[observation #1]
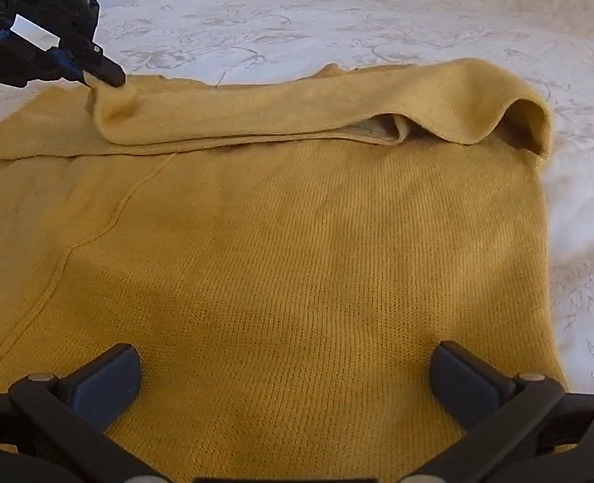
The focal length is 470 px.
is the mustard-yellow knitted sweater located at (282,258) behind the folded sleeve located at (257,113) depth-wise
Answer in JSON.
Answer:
{"value": false}
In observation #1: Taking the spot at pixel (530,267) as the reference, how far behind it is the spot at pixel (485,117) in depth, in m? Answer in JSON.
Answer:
{"value_m": 0.086}
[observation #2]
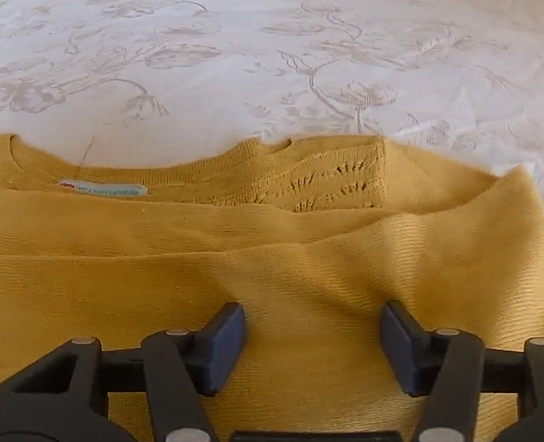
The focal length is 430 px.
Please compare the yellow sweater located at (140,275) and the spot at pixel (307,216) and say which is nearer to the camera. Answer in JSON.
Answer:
{"value": "yellow sweater located at (140,275)"}
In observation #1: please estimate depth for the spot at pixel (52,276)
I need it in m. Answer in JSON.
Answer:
{"value_m": 0.166}
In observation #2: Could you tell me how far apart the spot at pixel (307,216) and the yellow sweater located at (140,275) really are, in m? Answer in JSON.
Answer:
{"value_m": 0.072}
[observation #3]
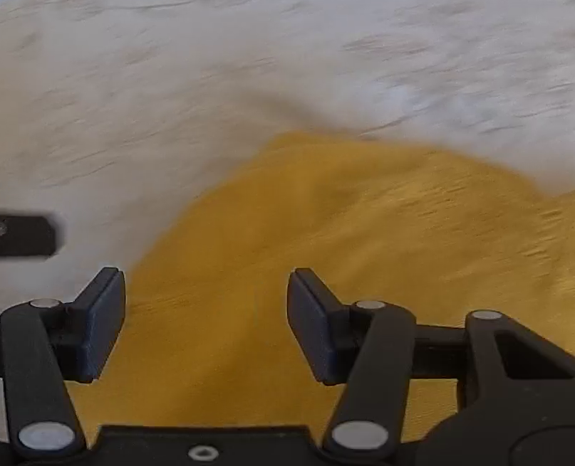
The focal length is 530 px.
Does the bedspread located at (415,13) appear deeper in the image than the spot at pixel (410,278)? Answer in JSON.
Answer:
{"value": true}
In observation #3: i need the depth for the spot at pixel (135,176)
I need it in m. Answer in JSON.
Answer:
{"value_m": 0.316}
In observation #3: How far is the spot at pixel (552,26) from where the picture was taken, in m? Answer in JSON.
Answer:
{"value_m": 0.370}
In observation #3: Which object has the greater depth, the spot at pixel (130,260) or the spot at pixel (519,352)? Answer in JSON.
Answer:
{"value": "spot at pixel (130,260)"}
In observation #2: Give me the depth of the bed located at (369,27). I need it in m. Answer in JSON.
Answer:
{"value_m": 0.390}
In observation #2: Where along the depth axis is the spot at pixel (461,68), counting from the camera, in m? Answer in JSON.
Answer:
{"value_m": 0.312}
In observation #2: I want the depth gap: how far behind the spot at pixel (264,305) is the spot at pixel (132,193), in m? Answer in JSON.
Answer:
{"value_m": 0.061}
